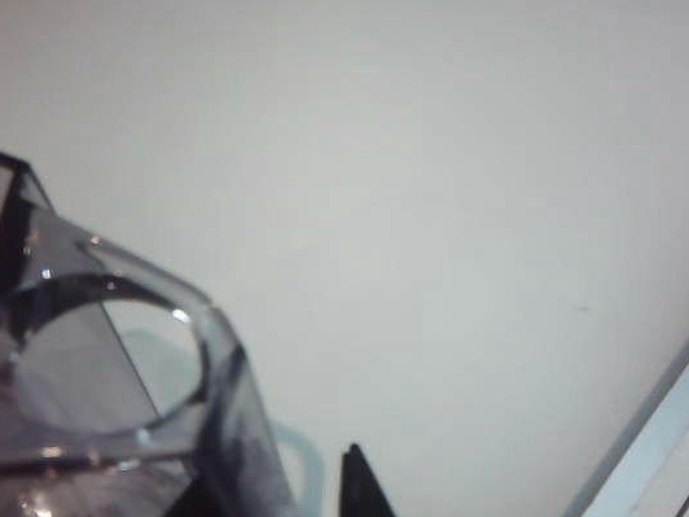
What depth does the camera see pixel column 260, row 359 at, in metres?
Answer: 0.190 metres.
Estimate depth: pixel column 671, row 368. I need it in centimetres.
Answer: 16.5 centimetres.
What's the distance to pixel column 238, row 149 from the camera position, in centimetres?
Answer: 27.4 centimetres.
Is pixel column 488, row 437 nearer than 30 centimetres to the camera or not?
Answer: Yes.
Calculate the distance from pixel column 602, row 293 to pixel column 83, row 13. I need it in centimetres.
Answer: 41.4 centimetres.
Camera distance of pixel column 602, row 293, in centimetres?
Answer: 18.6 centimetres.
